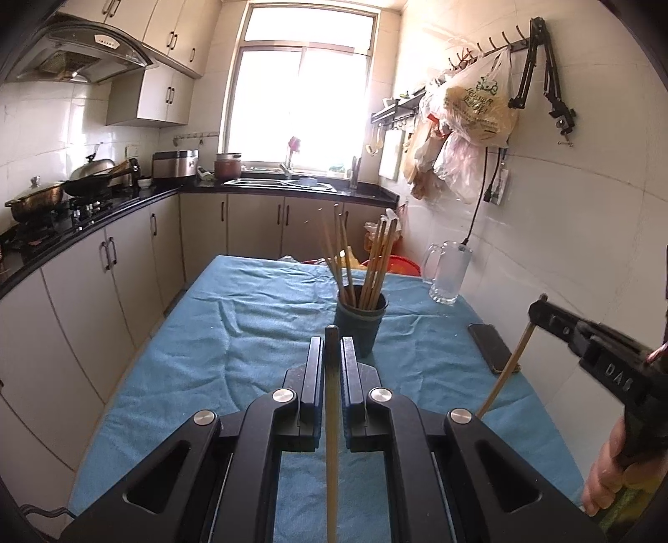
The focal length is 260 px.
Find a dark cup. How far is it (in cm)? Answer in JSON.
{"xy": [358, 323], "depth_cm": 37.5}
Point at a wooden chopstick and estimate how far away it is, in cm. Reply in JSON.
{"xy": [379, 283], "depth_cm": 41.7}
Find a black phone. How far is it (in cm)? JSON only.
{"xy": [495, 351], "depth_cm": 45.2}
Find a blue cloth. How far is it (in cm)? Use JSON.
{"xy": [246, 319], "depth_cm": 45.8}
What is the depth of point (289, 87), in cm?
169.1
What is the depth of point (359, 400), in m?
0.07
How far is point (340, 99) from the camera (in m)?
1.77
